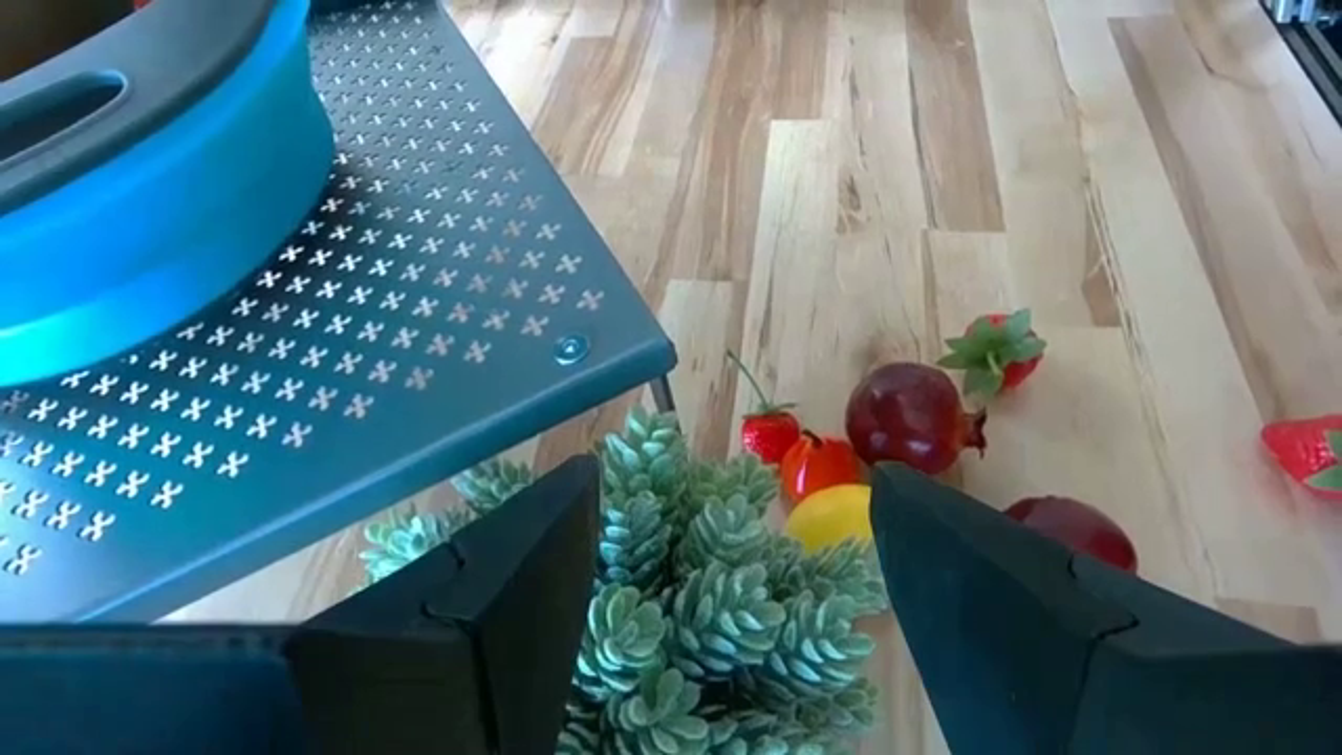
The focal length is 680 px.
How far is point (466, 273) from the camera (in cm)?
20.1
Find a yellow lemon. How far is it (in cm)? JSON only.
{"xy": [831, 516], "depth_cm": 25.5}
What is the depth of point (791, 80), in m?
0.501
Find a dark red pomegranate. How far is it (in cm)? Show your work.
Pixel: (911, 426)
Edges: (847, 405), (982, 429)
Span in pixels = sqrt((982 - 847)**2 + (429 - 405)**2) = 137 px
True span ~ 5.6 cm
Distance = focal length * true span / span in pixels = 680 * 5.6 / 137 = 27.8 cm
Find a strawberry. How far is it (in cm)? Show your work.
Pixel: (999, 349)
Edges: (975, 322), (1009, 387)
Span in pixels = sqrt((1009 - 975)**2 + (387 - 322)**2) = 73 px
True span ~ 3.3 cm
Distance = focal length * true span / span in pixels = 680 * 3.3 / 73 = 30.7 cm
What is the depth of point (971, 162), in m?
0.423
